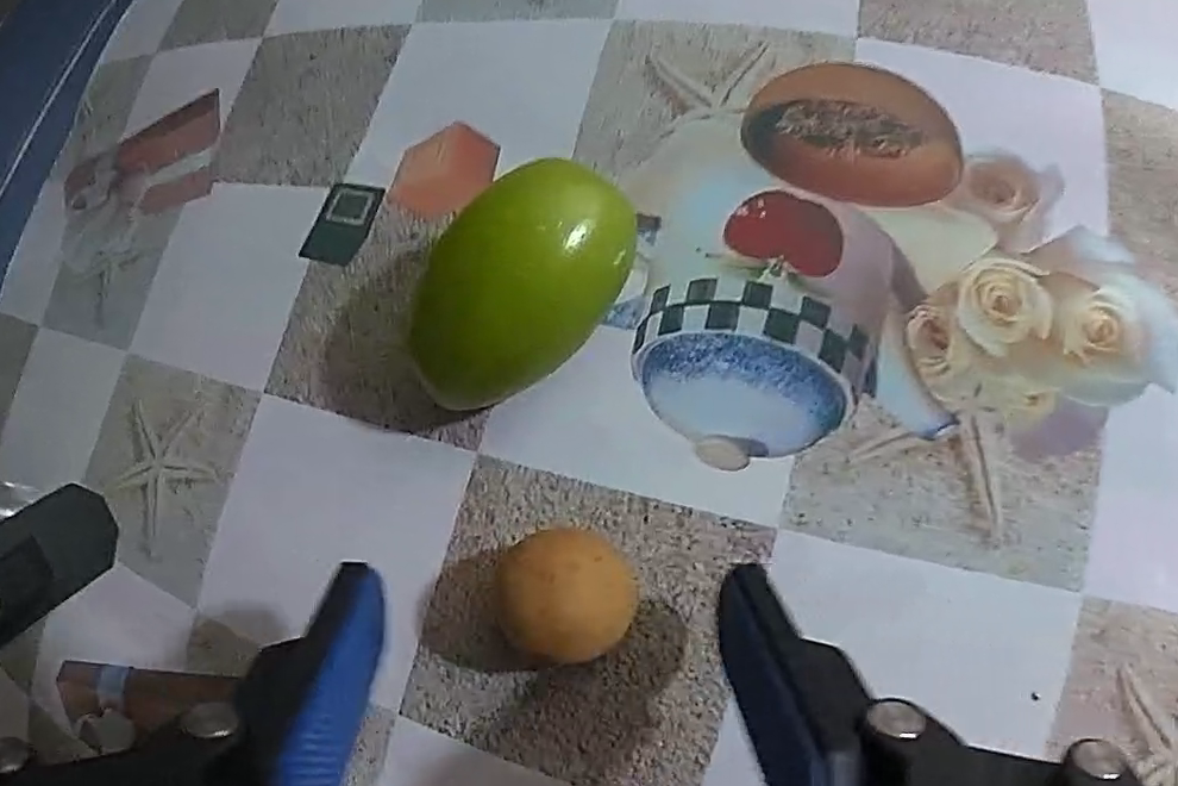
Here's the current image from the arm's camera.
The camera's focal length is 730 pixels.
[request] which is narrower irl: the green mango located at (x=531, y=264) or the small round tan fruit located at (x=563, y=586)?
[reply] small round tan fruit
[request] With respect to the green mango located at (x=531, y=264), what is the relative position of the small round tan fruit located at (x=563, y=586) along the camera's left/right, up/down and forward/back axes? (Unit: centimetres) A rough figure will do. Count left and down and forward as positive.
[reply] (-1, +6, -1)
